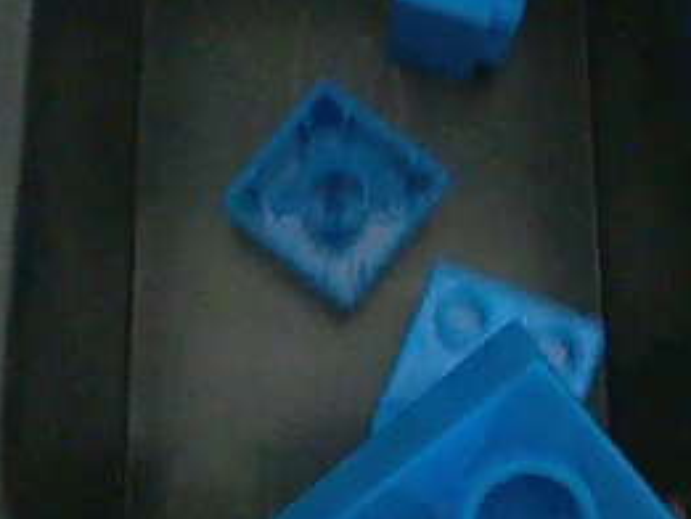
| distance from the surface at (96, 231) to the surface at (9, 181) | 4.4 cm |
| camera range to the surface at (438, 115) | 22.5 cm |
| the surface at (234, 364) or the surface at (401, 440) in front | the surface at (401, 440) |
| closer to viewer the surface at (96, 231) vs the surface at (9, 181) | the surface at (9, 181) |
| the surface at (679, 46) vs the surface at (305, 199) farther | the surface at (305, 199) |
